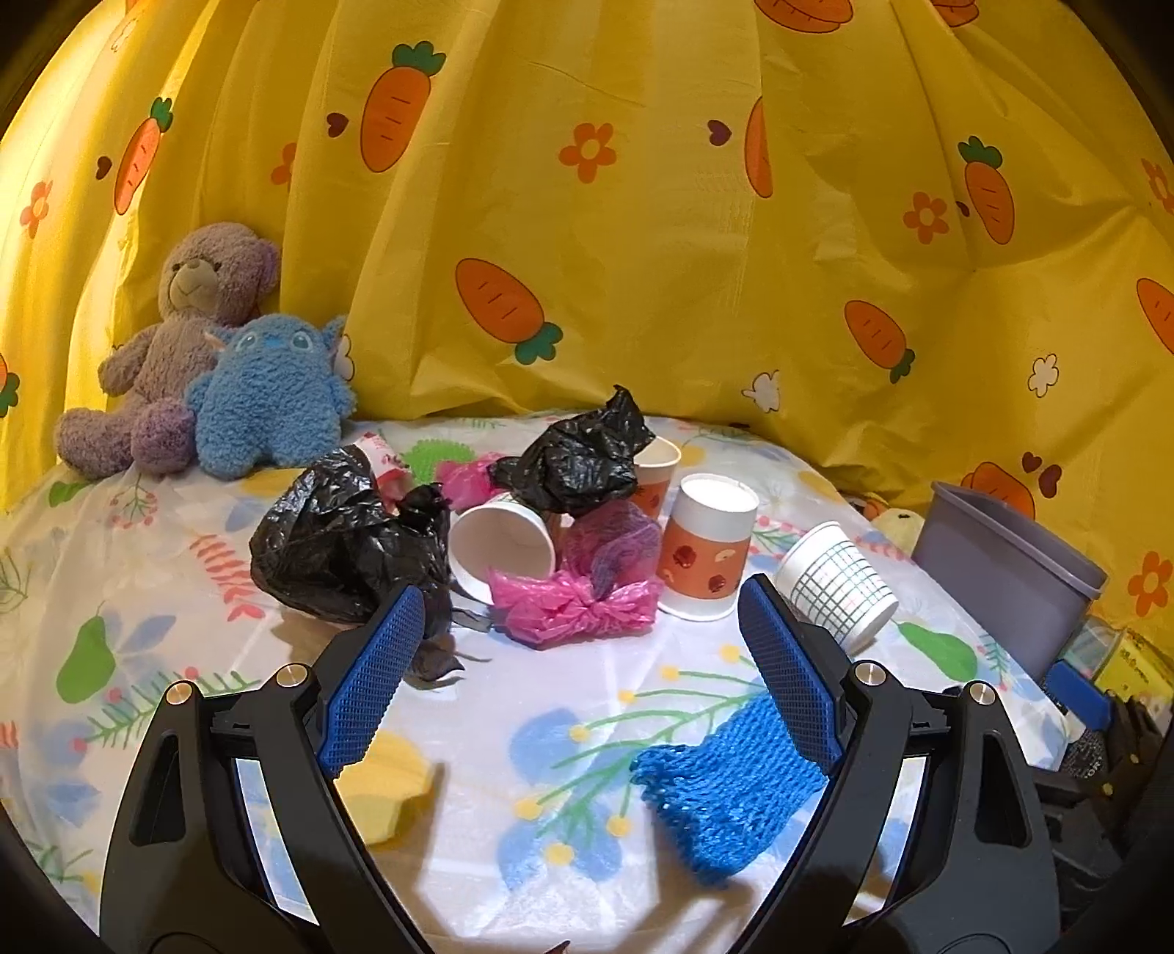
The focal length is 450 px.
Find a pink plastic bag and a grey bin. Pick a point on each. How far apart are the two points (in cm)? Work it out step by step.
Pink plastic bag: pixel (552, 610), depth ≈ 23.7 cm
Grey bin: pixel (960, 541), depth ≈ 30.4 cm
Offset across the image ≈ 37.4 cm
Depth offset = 30.4 - 23.7 = 6.7 cm
Distance = √(offset across the image² + depth offset²) = √(37.4² + 6.7²) = 38.0 cm
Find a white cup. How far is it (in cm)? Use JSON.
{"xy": [825, 577], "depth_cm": 25.4}
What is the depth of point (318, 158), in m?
0.353
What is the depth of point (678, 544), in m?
0.273
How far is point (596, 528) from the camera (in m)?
0.254
